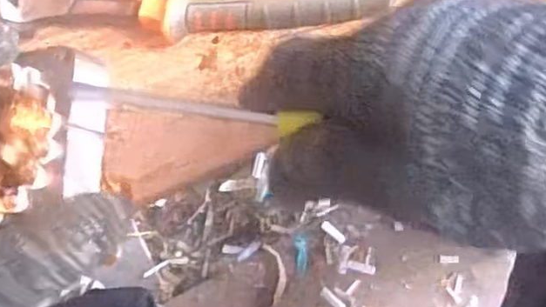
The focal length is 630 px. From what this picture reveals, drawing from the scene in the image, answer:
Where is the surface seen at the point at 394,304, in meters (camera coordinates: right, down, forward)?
(0.187, 0.228, 0.961)

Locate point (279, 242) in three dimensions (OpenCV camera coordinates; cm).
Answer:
(1.4, 13.8, 101.1)

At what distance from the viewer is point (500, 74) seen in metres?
0.163

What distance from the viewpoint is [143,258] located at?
42.41 inches

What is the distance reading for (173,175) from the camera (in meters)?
0.328

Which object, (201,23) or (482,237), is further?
(201,23)

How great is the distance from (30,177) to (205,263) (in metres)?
0.801

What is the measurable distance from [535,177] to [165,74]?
223 mm

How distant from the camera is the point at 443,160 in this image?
167 mm

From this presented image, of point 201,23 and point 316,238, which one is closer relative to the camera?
point 201,23

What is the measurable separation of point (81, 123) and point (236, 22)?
9.0cm

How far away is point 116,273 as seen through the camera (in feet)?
3.396

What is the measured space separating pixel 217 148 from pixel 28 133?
0.096 m

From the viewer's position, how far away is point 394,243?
979 millimetres

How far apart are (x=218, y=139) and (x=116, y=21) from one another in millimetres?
80

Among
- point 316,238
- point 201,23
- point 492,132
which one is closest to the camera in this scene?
point 492,132

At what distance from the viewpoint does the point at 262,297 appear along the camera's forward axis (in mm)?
986

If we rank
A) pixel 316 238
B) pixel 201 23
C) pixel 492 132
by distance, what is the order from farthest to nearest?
1. pixel 316 238
2. pixel 201 23
3. pixel 492 132

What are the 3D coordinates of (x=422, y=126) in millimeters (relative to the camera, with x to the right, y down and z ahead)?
(41, -7, 168)

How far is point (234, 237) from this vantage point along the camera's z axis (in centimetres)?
104.6

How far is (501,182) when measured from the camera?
162mm

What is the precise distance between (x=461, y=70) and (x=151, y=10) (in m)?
0.197
